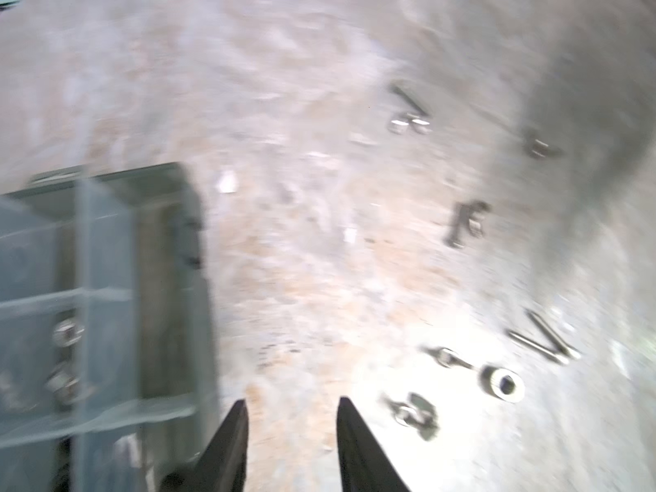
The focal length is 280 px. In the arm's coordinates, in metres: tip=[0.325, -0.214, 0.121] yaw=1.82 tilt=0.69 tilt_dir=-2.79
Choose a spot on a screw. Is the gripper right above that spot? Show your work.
Screw: at (554, 356)
Where the gripper would land: (308, 354)
Error right in the image ≈ 0.178 m
Error up in the image ≈ 0.000 m
Image right, in the arm's axes = (cos(yaw), sin(yaw)) = (cos(1.82), sin(1.82)) = (-0.247, 0.969)
Image up, in the arm's axes = (-sin(yaw), cos(yaw)) = (-0.969, -0.247)
Move = error right × image right + error up × image up = 0.178 × (-0.247, 0.969) + 0.000 × (-0.969, -0.247) = (-0.044, 0.172) m
New position = tip + move = (0.325, -0.214) + (-0.044, 0.172) = (0.281, -0.042) m
Distance to move = √((-0.044)² + 0.172²) = 0.178 m
Lined up (within 0.02 m)? 0.178 ≥ 0.02, so no
